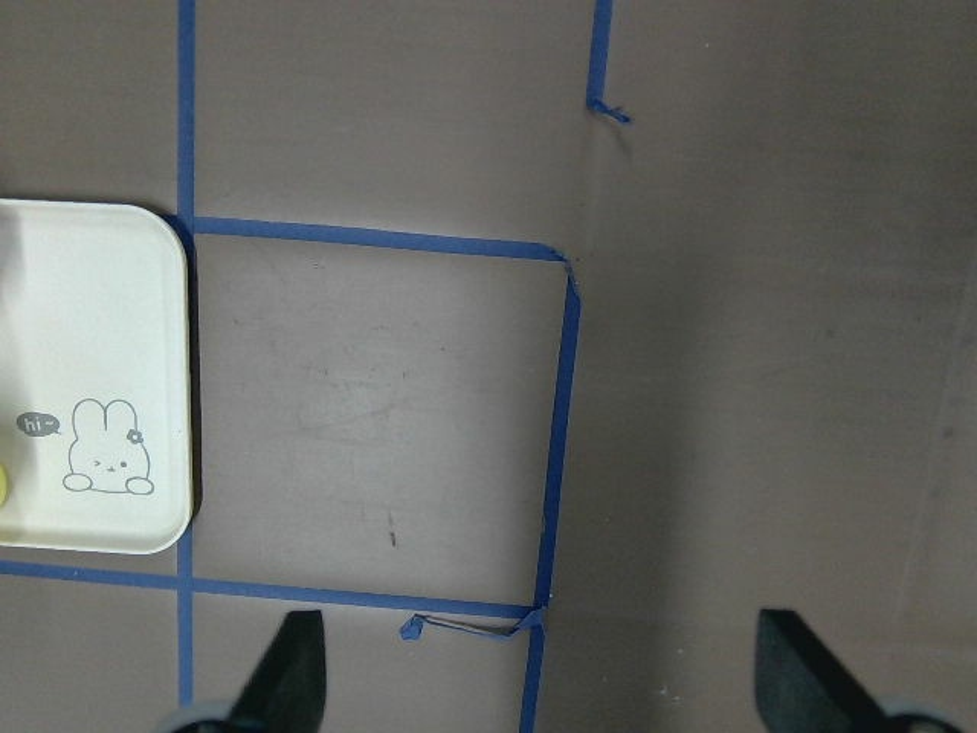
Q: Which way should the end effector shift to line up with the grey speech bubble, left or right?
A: left
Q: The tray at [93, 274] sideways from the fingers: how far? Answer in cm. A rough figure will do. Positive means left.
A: +26
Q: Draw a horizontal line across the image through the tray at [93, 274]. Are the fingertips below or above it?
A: below
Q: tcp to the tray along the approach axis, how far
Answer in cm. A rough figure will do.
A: 29
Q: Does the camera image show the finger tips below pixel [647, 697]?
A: no
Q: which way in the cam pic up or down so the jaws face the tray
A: up
